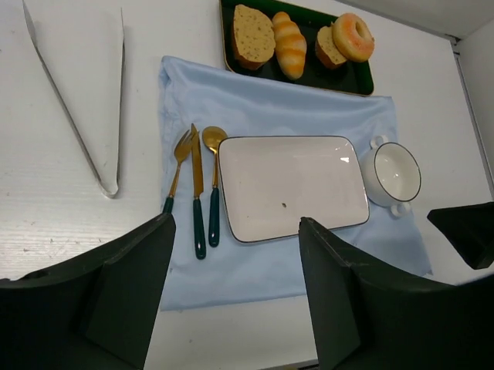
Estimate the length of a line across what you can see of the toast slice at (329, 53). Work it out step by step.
Actual size ≈ 8.0 cm
Edges: (319, 30), (336, 67)
Size in pixels = sqrt((336 - 319)^2 + (67 - 30)^2) = 41 px
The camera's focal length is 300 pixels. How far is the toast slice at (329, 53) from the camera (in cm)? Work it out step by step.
Distance = focal length * actual size / size in pixels = 300 * 8.0 / 41 = 58.5 cm
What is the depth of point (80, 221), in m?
0.365
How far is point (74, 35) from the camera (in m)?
0.422
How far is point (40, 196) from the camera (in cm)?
35.6
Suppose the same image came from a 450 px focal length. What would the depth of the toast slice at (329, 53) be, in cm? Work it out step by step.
Distance = focal length * actual size / size in pixels = 450 * 8.0 / 41 = 87.8 cm
